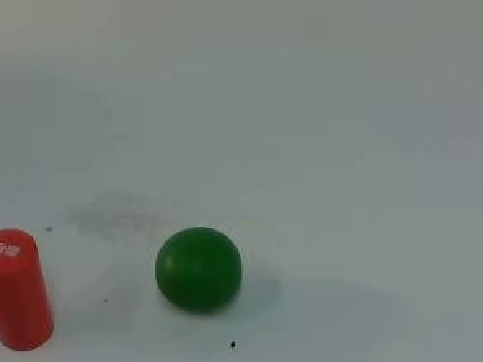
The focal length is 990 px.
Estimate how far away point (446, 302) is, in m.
0.509
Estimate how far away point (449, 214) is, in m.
0.552
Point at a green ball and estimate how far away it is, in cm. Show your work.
Pixel: (199, 260)
Opposite edges: (155, 269), (242, 269)
Size in pixels = 242 − 155 = 87 px
Actual size ≈ 4.3 cm
Distance = focal length × actual size ÷ size in pixels = 990 × 4.3 ÷ 87 = 48.9 cm
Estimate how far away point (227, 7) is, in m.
0.685
